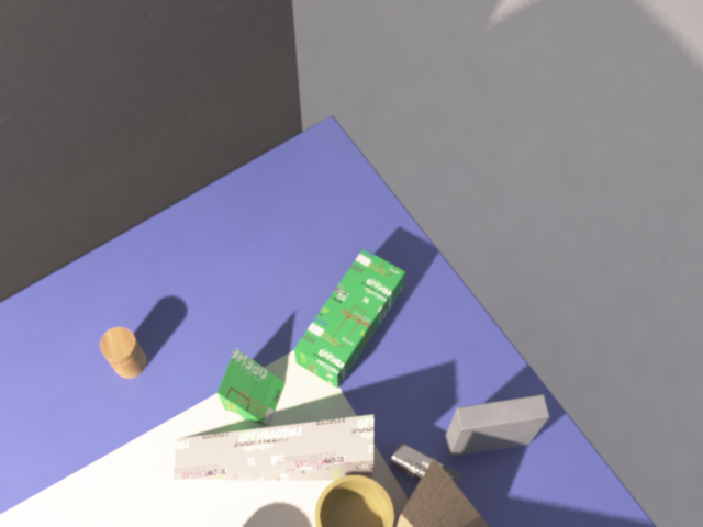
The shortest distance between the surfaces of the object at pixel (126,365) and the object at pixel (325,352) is 0.156 m.
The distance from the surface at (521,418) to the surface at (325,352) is 0.207 m.
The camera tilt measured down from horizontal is 66 degrees.
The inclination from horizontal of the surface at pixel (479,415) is 0 degrees.
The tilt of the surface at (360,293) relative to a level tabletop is 0 degrees.
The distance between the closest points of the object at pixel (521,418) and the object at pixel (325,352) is 0.120 m.
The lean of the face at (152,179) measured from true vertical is 0 degrees.
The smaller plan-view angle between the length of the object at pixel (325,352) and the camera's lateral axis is 58 degrees.
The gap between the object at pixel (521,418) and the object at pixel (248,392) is 0.173 m.
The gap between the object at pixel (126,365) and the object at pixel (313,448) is 0.080 m.
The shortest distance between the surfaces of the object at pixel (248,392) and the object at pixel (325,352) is 0.024 m.
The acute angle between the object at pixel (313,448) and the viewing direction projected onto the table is 89 degrees.
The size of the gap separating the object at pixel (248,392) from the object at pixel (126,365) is 0.097 m.
